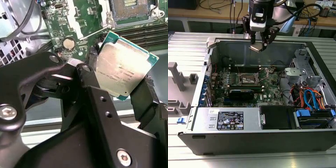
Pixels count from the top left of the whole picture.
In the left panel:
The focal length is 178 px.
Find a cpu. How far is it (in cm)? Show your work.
Pixel: (125, 69)
Opposite edges: (98, 54), (141, 80)
Span in pixels = sqrt((141 - 98)**2 + (80 - 54)**2) = 50 px
True span ~ 4.3 cm
Depth = focal length * true span / span in pixels = 178 * 4.3 / 50 = 15.3 cm
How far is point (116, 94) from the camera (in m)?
0.159
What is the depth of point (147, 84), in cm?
14.3
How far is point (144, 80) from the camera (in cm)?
14.8
